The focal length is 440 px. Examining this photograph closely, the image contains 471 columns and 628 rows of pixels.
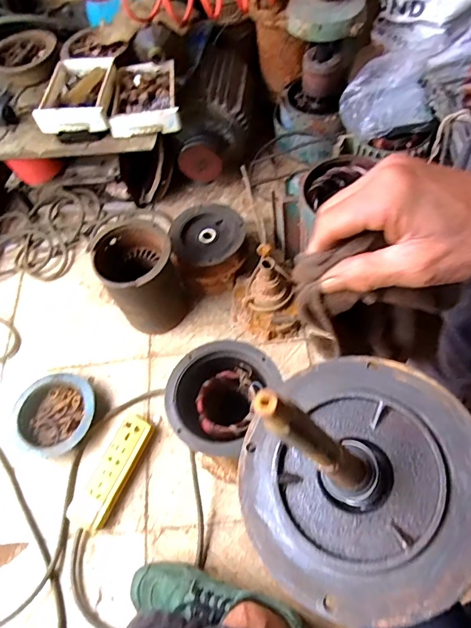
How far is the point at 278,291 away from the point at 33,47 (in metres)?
0.82

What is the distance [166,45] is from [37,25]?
0.36 m

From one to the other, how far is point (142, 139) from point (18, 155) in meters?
0.26

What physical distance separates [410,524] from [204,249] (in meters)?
0.66

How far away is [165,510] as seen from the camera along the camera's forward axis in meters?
0.71

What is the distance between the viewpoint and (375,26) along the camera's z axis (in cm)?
96.9

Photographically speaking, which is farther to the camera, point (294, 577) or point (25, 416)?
point (25, 416)

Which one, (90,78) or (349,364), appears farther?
(90,78)

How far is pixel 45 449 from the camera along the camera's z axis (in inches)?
29.79

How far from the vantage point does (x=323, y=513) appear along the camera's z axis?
26.1 cm

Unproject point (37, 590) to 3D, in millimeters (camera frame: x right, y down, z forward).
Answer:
(-302, 422, 671)

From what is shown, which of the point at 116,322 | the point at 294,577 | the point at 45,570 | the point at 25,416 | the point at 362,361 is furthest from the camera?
the point at 116,322

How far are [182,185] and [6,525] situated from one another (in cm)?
79.4

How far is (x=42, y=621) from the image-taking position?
0.66 meters

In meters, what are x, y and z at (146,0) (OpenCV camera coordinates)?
(-0.192, -0.677, 0.951)

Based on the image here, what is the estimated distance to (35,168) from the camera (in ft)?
3.06

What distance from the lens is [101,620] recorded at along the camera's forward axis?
0.65 m

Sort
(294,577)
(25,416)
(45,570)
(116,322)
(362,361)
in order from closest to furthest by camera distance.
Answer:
1. (294,577)
2. (362,361)
3. (45,570)
4. (25,416)
5. (116,322)

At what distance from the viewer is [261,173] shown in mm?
1072

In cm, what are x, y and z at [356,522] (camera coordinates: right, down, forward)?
(6.9, 11.9, 25.2)

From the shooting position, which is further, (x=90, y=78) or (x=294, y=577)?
(x=90, y=78)

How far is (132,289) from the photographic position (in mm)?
731

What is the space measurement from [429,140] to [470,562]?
0.80 m
